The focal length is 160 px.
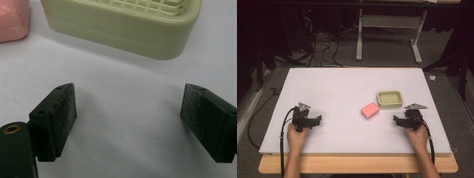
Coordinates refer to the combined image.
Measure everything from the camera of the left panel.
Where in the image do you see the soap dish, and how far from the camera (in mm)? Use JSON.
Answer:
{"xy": [125, 22], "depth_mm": 109}

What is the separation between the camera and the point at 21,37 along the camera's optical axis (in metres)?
0.128

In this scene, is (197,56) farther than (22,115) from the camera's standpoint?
Yes

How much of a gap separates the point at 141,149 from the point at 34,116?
6.3cm

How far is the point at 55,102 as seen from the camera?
6.9cm

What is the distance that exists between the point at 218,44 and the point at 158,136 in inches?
3.85

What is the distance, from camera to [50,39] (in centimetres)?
13.5

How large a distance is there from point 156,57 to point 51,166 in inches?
4.01

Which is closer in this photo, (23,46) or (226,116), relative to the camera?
(226,116)

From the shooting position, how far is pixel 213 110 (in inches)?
2.68

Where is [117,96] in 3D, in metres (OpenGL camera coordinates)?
(-0.001, -0.005, -0.111)

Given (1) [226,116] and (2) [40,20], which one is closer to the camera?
(1) [226,116]

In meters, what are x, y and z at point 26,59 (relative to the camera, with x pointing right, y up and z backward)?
(-0.073, 0.024, -0.125)

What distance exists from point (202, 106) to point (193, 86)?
1.5 cm

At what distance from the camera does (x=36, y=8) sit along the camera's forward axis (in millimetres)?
154

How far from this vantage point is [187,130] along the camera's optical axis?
102 millimetres

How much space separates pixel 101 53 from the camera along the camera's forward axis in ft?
0.424

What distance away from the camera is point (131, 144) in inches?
3.80
